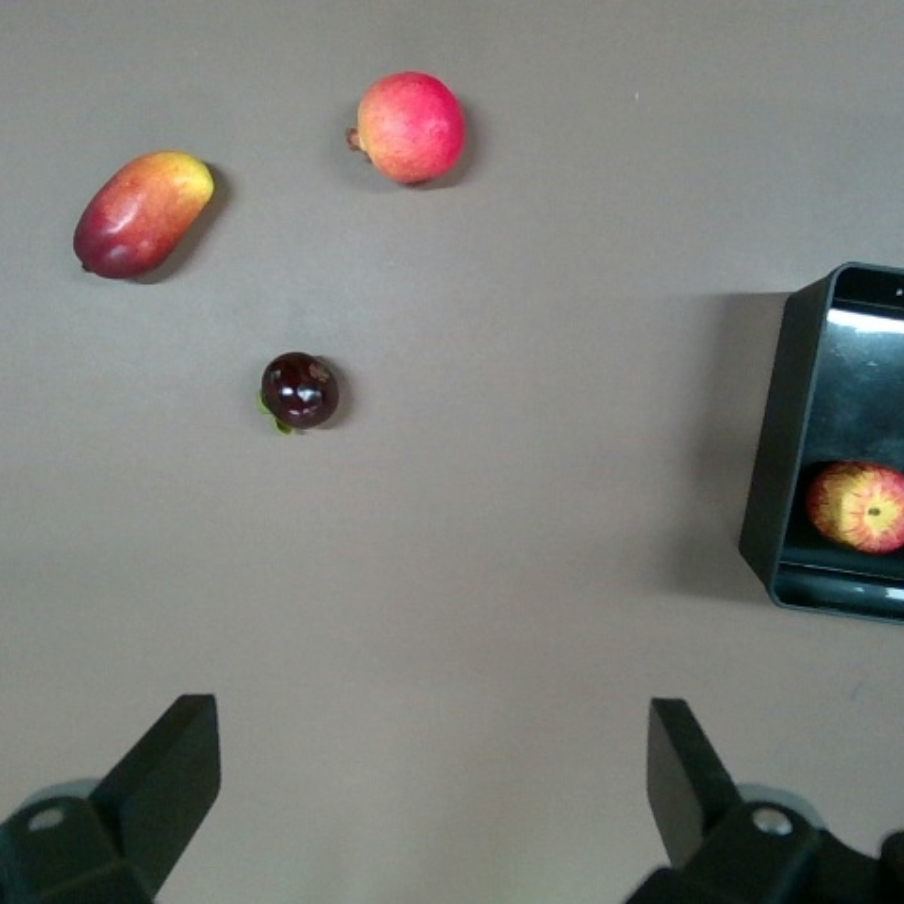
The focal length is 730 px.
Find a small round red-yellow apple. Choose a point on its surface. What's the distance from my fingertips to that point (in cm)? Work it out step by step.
Where the fingertips would meet: pixel (432, 736), depth ≈ 16.4 cm
Small round red-yellow apple: pixel (863, 503), depth ≈ 53.7 cm
Ahead = object depth - fingertip depth = 53.7 - 16.4 = 37.3 cm
Right of the fingertips ≈ 29.5 cm
Down from the fingertips ≈ -3.0 cm
Straight-line distance = √(ahead² + right² + down²) = √(37.3² + 29.5² + (-3.0)²) = 47.7 cm
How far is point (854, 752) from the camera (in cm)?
63.4
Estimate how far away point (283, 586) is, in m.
0.634
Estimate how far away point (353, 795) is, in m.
0.660
